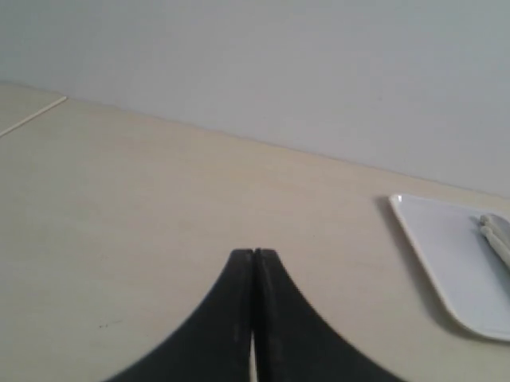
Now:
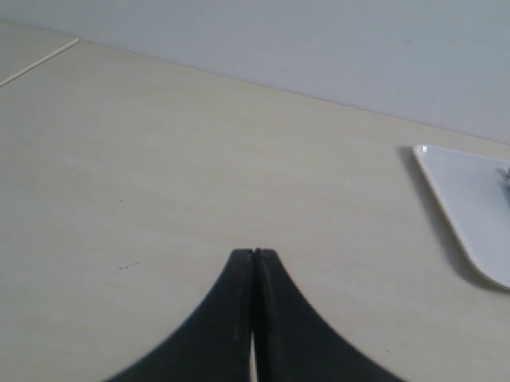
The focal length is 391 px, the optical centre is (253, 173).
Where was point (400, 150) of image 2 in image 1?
[376, 199]
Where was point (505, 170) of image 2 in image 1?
[477, 218]
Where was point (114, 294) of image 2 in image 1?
[93, 354]
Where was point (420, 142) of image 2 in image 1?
[395, 192]
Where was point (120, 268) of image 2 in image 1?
[100, 327]
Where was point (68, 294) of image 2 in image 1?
[47, 356]
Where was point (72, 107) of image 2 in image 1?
[57, 164]
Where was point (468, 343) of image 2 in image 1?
out of view
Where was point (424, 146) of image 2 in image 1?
[399, 196]
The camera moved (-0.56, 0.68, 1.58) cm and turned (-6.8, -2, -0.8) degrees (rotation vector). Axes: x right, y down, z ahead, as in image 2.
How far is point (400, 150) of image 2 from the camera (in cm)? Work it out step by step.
Match in image 1: (376, 199)
Lens distortion: small
With the camera's turn undone = (376, 199) rotated by (6.8, 2, 0.8) degrees = (391, 154)
Parallax in x = 391 - 400 = -9 px, too small to triangulate
Estimated depth: about 57.4 cm
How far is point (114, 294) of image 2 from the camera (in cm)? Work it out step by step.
Match in image 1: (93, 354)
Lens distortion: small
With the camera's turn undone = (93, 354) rotated by (6.8, 2, 0.8) degrees = (113, 296)
Parallax in y = 296 - 294 = 2 px, too small to triangulate
Estimated depth: about 29.5 cm
